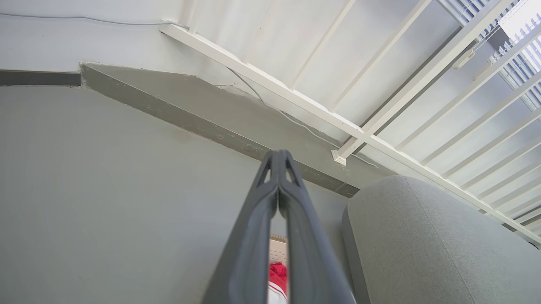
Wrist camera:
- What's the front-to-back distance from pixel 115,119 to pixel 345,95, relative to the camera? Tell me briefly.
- 6.9 in, approximately.
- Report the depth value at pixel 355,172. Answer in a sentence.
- It's 38.3 in away.
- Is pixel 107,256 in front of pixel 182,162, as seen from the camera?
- yep
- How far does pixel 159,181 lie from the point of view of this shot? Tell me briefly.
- Roughly 21.3 in from the viewpoint.
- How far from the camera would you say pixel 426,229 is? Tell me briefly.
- Estimated at 18.4 in.
